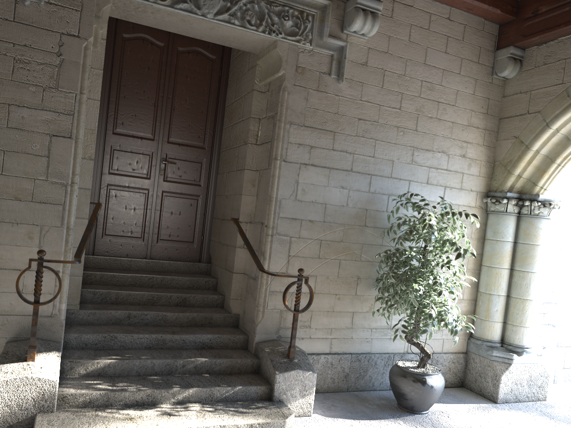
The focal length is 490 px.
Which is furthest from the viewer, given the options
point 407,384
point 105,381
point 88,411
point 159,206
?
point 159,206

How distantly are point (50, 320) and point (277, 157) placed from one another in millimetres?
1825

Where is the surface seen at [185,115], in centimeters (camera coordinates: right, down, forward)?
(-89, -109, 442)

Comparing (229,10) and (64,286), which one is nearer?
(64,286)

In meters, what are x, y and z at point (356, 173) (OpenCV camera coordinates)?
(0.55, -0.49, 3.79)

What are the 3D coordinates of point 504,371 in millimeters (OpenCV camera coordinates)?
(1789, 1099, 4038)

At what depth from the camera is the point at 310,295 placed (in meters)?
3.37

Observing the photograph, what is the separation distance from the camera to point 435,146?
4063 mm

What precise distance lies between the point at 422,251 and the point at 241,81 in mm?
2031

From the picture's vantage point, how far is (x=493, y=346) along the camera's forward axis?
4.19 metres

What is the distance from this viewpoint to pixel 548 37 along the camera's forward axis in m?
3.83

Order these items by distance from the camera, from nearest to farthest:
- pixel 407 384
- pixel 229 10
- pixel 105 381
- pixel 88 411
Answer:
pixel 88 411, pixel 105 381, pixel 229 10, pixel 407 384

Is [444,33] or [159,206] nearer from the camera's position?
[444,33]

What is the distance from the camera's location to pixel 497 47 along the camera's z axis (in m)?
4.22

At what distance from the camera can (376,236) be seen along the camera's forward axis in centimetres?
390

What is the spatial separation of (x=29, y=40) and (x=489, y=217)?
3671 millimetres

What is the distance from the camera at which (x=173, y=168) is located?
441 centimetres

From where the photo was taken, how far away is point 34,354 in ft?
8.88

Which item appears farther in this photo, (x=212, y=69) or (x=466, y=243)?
(x=212, y=69)

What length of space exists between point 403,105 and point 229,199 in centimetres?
160

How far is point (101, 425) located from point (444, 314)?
2.22 metres

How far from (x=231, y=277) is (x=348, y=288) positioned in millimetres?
925

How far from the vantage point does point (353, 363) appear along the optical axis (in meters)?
3.89
